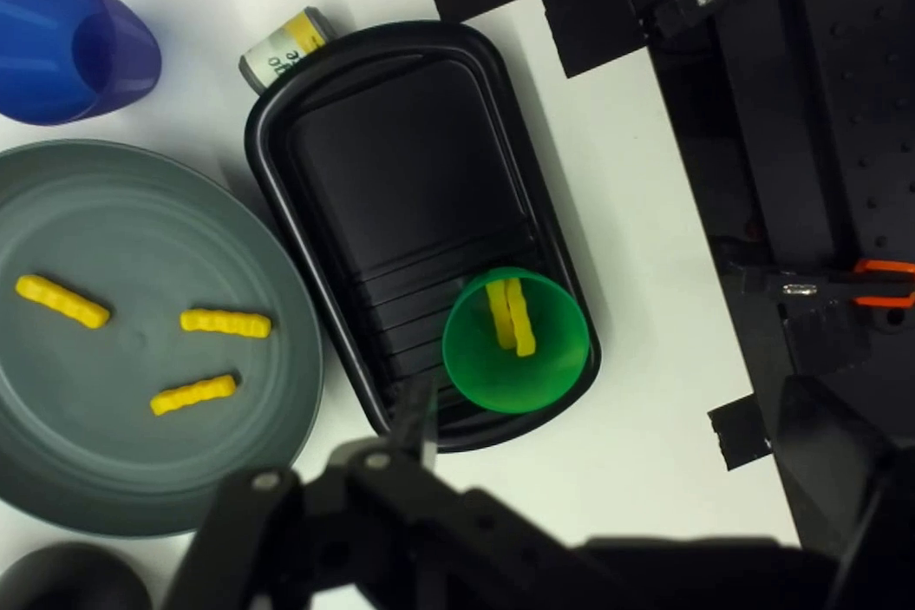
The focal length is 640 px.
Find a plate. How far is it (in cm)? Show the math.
Position in the image: (119, 356)
Edge pixels: (124, 145), (124, 536)
Size in pixels = 536 - 145 = 391 px
Physical size ≈ 25.1 cm
Depth = focal length × physical size / size in pixels = 640 × 25.1 / 391 = 41.1 cm
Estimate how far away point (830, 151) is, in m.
0.380
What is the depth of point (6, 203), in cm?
38.0
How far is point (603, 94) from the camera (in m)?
0.386
